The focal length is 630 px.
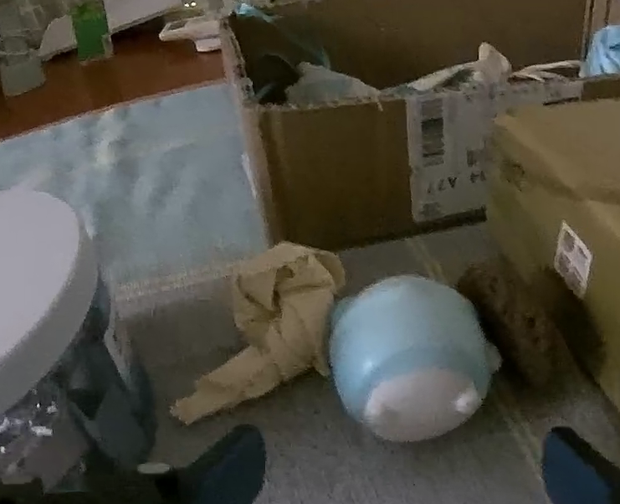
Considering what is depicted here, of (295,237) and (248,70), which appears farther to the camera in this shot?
(248,70)

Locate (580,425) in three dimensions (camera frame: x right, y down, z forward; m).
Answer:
(0.081, 0.052, 0.170)

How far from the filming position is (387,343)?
0.531ft

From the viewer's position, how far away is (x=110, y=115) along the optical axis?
1.335 feet

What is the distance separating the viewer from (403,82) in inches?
13.79

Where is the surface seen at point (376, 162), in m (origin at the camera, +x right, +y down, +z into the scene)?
(0.025, -0.034, 0.236)

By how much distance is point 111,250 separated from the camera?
282mm

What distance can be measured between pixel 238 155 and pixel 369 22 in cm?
10.3

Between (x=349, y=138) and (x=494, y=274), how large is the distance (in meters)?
0.076

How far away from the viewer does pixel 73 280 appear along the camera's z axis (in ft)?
0.507

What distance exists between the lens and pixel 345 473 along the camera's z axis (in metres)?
0.175

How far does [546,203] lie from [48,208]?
0.158 m

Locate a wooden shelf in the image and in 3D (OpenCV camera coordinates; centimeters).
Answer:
(79,79), at (-26.8, -19.6, 66.2)

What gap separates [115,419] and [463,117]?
0.162m

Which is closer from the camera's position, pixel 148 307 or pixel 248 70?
pixel 148 307

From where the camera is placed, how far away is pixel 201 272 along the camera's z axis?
0.259 m

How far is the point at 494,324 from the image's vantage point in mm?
178

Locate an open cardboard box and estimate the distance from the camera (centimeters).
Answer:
(363, 146), 23.0 centimeters

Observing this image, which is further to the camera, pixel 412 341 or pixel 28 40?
pixel 28 40

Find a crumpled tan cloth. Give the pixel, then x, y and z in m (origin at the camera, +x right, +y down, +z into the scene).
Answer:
(279,326), at (-0.010, 0.024, 0.198)

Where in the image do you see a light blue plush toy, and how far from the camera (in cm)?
(405,364), 15.9 cm
